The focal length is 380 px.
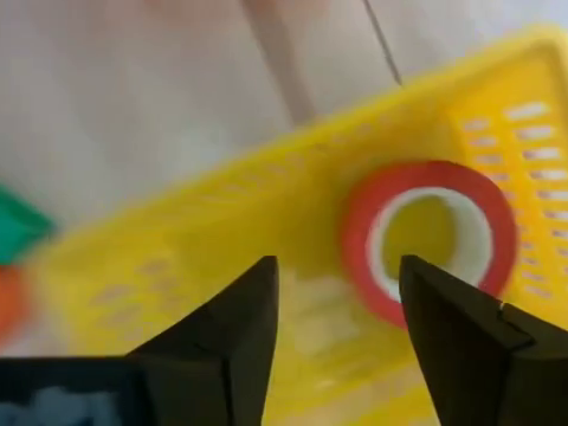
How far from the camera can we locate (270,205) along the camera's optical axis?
6.10 inches

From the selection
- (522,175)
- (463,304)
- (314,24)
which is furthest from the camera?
(314,24)

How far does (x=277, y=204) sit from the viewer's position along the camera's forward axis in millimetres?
155

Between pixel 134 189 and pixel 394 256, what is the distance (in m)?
0.107

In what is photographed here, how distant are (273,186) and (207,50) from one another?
5.9cm

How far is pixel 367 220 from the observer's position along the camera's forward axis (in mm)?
128

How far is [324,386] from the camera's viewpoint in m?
0.164

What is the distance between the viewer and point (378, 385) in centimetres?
16.3

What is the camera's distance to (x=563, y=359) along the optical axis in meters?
0.050

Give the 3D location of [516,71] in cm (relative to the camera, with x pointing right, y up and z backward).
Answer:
(6.5, 4.0, -10.2)

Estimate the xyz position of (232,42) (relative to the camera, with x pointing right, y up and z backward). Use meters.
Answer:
(-0.020, 0.066, -0.151)

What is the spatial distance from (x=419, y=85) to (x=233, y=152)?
8.0 cm

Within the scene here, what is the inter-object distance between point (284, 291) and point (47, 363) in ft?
0.415

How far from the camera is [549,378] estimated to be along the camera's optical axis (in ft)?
0.165

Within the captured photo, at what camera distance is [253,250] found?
0.517 ft

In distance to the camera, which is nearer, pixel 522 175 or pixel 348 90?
pixel 522 175

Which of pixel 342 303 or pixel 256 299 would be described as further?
pixel 342 303

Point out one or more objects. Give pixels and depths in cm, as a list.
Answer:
- yellow bin (550, 130): 10.4 cm
- red tape roll (430, 241): 14.3 cm
